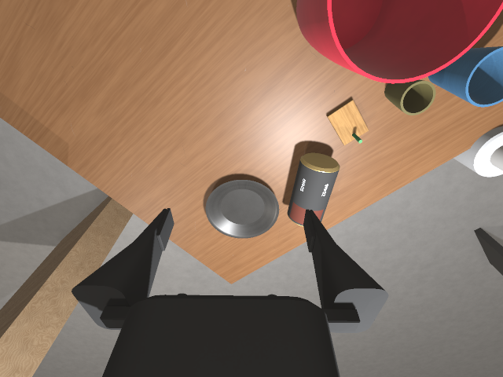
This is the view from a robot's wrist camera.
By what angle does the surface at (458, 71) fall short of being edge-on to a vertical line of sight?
6 degrees.
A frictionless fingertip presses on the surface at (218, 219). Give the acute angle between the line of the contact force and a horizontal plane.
63 degrees.
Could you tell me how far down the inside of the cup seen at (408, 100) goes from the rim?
56 millimeters.
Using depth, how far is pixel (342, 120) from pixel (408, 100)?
95 millimeters.
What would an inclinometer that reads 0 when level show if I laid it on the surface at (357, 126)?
0 degrees.
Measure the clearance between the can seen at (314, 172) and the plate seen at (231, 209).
17 millimeters.
